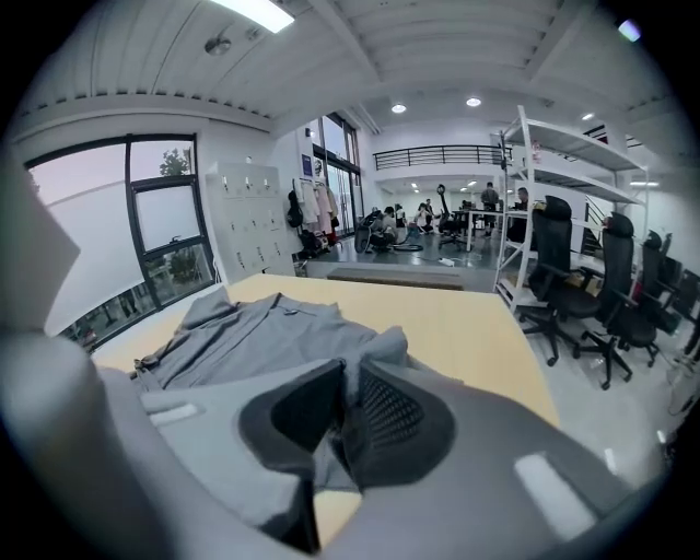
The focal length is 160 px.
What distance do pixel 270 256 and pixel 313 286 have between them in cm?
186.9

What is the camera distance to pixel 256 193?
70.03 inches

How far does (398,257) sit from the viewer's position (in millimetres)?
2576

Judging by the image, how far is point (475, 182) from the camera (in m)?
5.357

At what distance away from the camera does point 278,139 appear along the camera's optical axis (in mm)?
2317

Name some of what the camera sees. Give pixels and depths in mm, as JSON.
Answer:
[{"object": "tan mat", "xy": [470, 328], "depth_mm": 279}, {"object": "grey robe", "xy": [273, 334], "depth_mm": 323}]

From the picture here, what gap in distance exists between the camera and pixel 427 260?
2.281m

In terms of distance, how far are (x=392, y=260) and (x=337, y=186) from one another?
3.757m

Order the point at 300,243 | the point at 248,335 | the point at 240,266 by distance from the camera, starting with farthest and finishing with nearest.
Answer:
1. the point at 300,243
2. the point at 240,266
3. the point at 248,335

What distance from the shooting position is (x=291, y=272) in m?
2.503

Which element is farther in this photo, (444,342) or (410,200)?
(410,200)

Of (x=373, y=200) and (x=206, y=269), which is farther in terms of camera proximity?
(x=373, y=200)

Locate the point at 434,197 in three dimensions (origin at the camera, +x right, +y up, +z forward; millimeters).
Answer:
(3469, 3537, 6093)

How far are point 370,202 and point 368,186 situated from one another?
2.294 feet

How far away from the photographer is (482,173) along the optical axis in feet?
15.768

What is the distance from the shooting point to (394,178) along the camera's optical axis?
6182 mm

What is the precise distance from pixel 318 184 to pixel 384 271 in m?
2.400

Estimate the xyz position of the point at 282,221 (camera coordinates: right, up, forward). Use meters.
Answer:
(-1.018, 0.877, 2.234)
